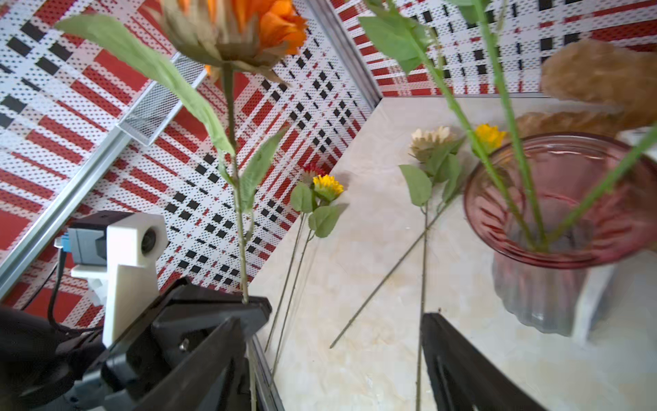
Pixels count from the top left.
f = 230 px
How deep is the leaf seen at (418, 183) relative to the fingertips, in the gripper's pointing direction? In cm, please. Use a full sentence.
The leaf seen at (418, 183) lies ahead of the gripper tips, along the gripper axis, by 35.4 cm.

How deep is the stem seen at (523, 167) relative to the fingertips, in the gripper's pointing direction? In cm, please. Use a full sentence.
The stem seen at (523, 167) lies ahead of the gripper tips, along the gripper axis, by 11.3 cm.

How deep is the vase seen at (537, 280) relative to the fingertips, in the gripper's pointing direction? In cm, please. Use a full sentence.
The vase seen at (537, 280) lies ahead of the gripper tips, along the gripper axis, by 9.1 cm.

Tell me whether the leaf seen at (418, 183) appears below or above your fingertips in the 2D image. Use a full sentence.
In the 2D image, the leaf seen at (418, 183) is above the fingertips.

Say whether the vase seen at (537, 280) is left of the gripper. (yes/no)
No.

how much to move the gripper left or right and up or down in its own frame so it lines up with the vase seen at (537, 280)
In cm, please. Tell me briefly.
It's 18.0 cm to the right and 5.9 cm down.

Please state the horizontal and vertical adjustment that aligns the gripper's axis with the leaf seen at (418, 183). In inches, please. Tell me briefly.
Move 6.6 in to the right and 3.2 in down.

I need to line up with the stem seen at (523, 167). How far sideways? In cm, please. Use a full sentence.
To line the gripper up with the stem seen at (523, 167), it needs to move 15.2 cm to the right.

